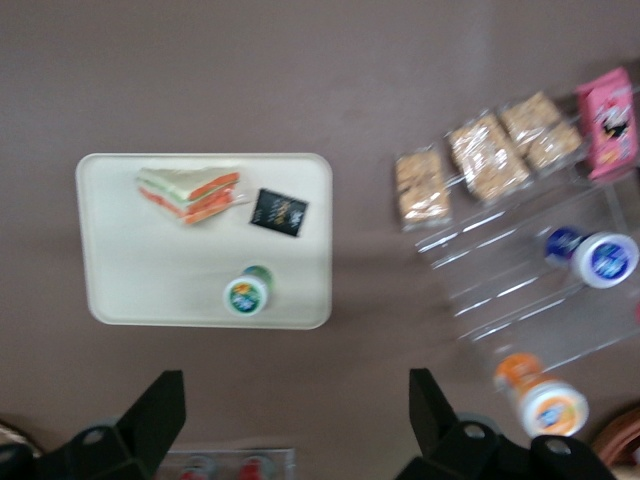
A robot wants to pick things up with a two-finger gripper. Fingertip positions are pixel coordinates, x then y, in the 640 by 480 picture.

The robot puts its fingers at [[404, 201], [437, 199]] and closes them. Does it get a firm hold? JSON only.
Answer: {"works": false, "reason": "too_narrow"}

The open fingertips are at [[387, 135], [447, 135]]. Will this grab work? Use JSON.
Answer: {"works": false, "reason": "misses"}

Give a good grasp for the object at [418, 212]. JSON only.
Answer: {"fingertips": [[393, 201], [452, 190]]}

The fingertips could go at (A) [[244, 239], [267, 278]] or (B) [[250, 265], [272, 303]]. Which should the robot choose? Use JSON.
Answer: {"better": "B", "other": "finger_hits_object"}

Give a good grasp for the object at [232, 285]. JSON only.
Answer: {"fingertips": [[229, 273], [272, 305]]}

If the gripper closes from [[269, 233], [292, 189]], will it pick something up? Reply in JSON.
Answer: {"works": true}

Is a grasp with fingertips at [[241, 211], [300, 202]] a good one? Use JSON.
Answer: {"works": false, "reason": "finger_hits_object"}

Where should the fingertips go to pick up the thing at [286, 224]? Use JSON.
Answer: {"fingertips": [[273, 235], [288, 187]]}

